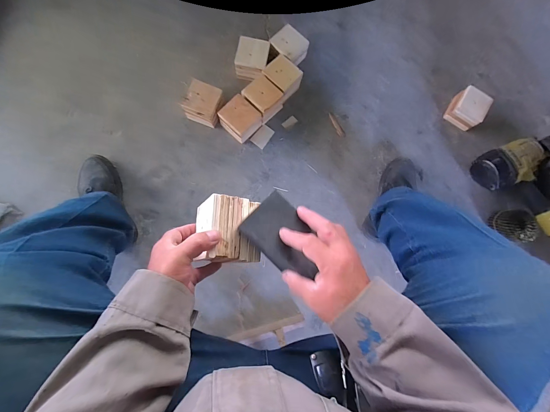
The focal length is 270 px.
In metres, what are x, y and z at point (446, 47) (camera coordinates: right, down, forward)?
(0.611, -0.569, 0.956)

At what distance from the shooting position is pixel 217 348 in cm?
37.4

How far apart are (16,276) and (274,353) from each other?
32.7 cm

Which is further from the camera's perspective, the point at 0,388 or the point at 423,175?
the point at 423,175

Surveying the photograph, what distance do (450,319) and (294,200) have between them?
0.509 metres

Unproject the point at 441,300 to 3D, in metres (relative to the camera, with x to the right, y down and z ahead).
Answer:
(0.219, 0.125, 0.353)

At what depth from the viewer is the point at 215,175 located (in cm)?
81.5

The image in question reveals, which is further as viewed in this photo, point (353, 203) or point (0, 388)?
point (353, 203)

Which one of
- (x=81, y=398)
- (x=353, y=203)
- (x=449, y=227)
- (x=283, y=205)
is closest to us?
(x=81, y=398)

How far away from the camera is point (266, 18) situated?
917 millimetres

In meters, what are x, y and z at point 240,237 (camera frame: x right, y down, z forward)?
(-0.049, 0.045, 0.384)

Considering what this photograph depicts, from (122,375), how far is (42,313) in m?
0.125

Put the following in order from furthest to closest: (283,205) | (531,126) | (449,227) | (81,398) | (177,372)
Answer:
(531,126) → (449,227) → (283,205) → (177,372) → (81,398)

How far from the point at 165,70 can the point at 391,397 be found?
963 mm

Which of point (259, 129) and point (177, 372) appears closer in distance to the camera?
point (177, 372)

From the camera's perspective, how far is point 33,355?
282 millimetres

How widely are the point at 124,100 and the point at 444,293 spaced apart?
0.946m

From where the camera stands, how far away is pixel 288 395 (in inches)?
8.87

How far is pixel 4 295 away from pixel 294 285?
1.038 feet

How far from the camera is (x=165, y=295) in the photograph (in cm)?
31.0

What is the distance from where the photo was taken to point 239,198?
15.75 inches

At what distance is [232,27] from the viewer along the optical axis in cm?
90.3

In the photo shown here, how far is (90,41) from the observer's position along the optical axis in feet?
3.123
